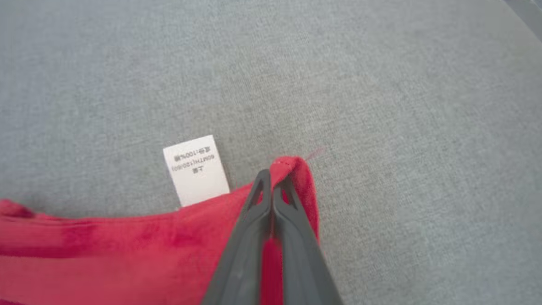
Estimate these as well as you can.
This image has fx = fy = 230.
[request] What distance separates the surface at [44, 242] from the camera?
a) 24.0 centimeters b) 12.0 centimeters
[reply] b
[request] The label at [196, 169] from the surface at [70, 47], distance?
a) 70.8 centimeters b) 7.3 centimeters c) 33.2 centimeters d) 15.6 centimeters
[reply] d
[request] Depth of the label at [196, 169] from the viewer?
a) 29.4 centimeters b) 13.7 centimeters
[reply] b
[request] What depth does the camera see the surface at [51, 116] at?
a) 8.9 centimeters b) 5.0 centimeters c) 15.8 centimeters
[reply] c
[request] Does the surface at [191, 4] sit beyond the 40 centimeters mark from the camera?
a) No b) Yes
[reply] a
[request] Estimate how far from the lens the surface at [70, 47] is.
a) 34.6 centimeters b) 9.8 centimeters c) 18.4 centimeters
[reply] c
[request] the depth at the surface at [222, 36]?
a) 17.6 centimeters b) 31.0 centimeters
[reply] a
